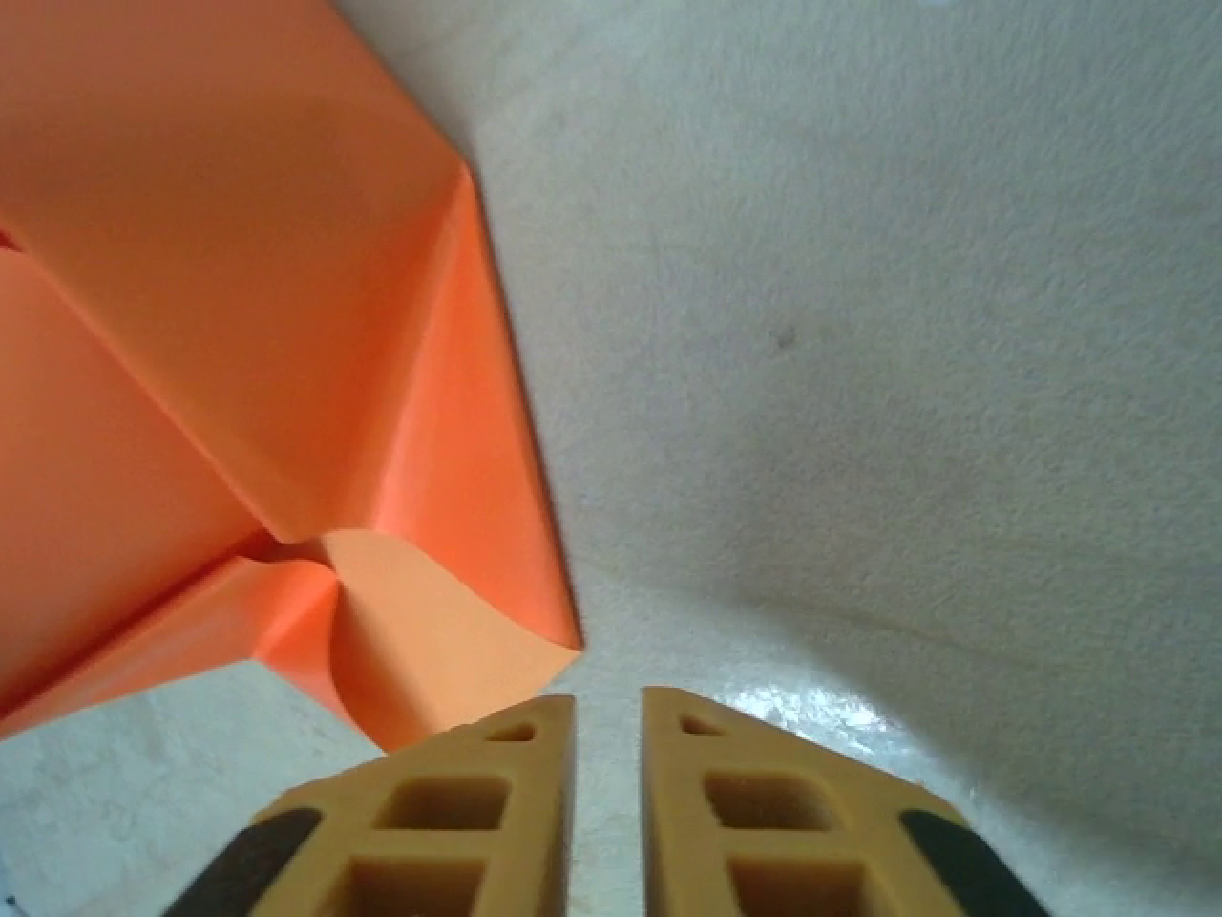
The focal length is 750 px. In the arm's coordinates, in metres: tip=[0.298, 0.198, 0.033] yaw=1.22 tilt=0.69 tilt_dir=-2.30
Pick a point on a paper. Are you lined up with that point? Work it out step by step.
Paper: pixel (428, 660)
Going straight down, the gripper lands at: (703, 658)
Offset right in the image ≈ -0.065 m
Offset up in the image ≈ -0.023 m
Image right, in the arm's axes = (cos(yaw), sin(yaw)) = (cos(1.22), sin(1.22)) = (0.344, 0.939)
Image up, in the arm's axes = (-sin(yaw), cos(yaw)) = (-0.939, 0.344)
Move = offset right · image right + offset up · image up = -0.065 · (0.344, 0.939) + (-0.023) · (-0.939, 0.344) = (-0.001, -0.069) m
New position = tip + move = (0.298, 0.198) + (-0.001, -0.069) = (0.297, 0.129) m
Length of the move = √((-0.001)² + (-0.069)²) = 0.069 m
Lined up (within 0.02 m)? 0.069 ≥ 0.02, so no
